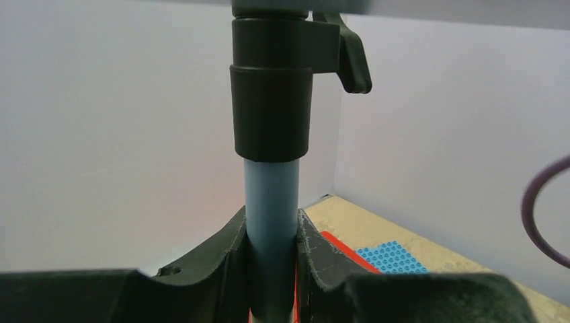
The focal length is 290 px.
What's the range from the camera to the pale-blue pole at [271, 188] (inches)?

3.9

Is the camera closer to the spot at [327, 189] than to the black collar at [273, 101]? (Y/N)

N

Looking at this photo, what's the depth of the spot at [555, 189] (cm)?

54.0

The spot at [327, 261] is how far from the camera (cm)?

7.9

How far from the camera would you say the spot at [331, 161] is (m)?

0.937

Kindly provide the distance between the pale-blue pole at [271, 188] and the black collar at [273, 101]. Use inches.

1.1

